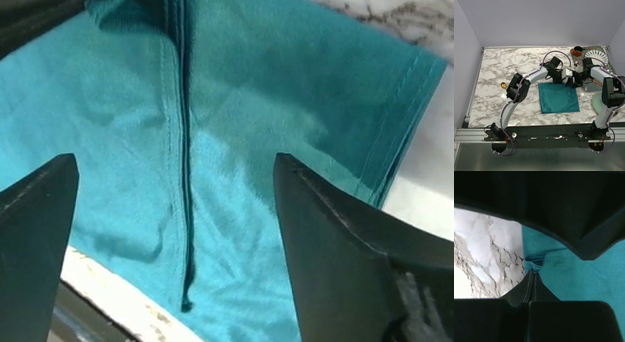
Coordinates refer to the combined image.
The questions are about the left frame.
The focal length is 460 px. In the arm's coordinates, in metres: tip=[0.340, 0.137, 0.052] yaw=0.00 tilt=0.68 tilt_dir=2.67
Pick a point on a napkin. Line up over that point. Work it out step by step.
Napkin: at (283, 114)
Going straight down, the gripper lands at: (232, 112)
Error right in the picture ≈ 0.020 m
Error up in the picture ≈ 0.007 m
Picture right, in the arm's axes = (cos(yaw), sin(yaw)) = (cos(0.00), sin(0.00)) = (1.000, 0.000)
Picture up, in the arm's axes = (-sin(yaw), cos(yaw)) = (0.000, 1.000)
Move = error right × picture right + error up × picture up = 0.020 × (1.000, 0.000) + 0.007 × (0.000, 1.000) = (0.020, 0.007) m
New position = tip + move = (0.340, 0.137) + (0.020, 0.007) = (0.360, 0.144) m
Distance to move = √(0.020² + 0.007²) = 0.021 m
Already lined up (within 0.02 m)? 0.021 ≥ 0.02, so no
